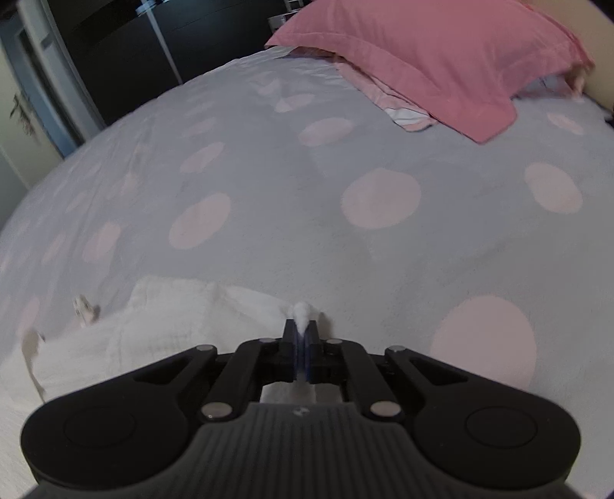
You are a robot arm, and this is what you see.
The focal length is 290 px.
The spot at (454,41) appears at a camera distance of 277 mm.
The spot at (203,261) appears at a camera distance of 234 mm.
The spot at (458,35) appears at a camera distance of 274 mm.
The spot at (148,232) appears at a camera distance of 287 mm.
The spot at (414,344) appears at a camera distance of 151 mm.
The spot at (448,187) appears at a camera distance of 222 mm.
